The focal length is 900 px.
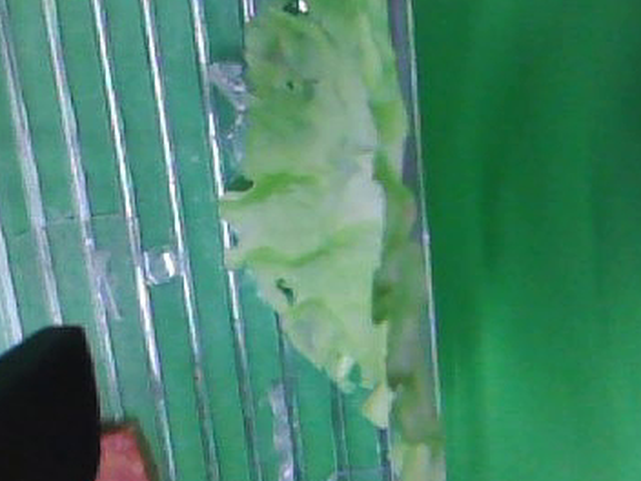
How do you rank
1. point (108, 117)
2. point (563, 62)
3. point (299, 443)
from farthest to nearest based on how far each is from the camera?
point (299, 443)
point (108, 117)
point (563, 62)

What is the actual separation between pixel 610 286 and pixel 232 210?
0.296 ft

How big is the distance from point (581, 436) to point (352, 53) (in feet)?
0.358

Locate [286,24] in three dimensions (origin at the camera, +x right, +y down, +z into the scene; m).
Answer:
(-0.008, -0.047, 0.196)

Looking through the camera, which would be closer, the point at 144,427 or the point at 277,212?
the point at 277,212

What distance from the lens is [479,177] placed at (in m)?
0.203

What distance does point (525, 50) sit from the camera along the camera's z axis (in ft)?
0.630

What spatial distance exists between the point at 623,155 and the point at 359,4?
68mm

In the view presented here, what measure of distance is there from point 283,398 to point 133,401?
38 millimetres

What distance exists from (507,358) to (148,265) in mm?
89

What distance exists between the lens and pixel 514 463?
227 mm

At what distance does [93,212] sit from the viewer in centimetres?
22.1

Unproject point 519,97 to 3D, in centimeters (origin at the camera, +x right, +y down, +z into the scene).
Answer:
(4.4, -3.2, 19.6)

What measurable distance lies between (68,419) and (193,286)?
106 millimetres

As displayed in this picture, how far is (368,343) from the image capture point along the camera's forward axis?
21.0 cm

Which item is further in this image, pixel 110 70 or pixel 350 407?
pixel 350 407

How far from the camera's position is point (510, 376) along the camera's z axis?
0.719ft

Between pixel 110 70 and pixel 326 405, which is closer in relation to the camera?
pixel 110 70

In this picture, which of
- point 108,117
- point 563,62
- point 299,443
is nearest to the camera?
point 563,62

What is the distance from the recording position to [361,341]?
0.211m

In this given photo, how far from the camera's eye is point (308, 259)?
0.684 feet

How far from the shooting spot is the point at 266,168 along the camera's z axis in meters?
0.203

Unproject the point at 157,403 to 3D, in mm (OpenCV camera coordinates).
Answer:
(-40, 40, 235)
